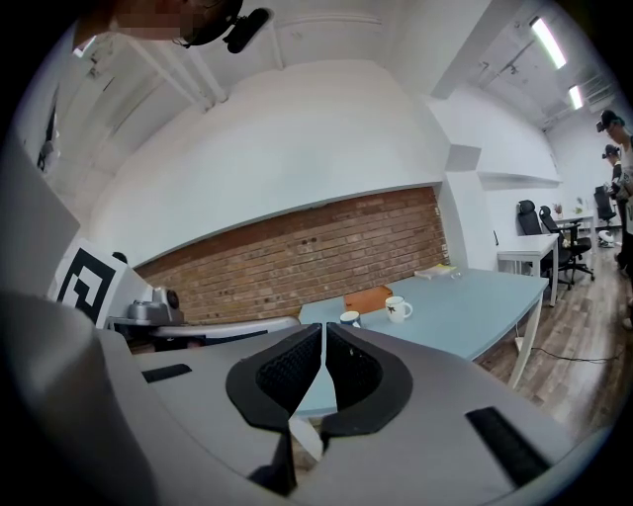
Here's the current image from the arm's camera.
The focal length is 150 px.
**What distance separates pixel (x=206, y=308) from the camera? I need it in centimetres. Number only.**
106.6

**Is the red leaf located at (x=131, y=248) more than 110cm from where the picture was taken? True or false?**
Not visible

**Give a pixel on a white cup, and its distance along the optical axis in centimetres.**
(x=398, y=308), 50.8cm

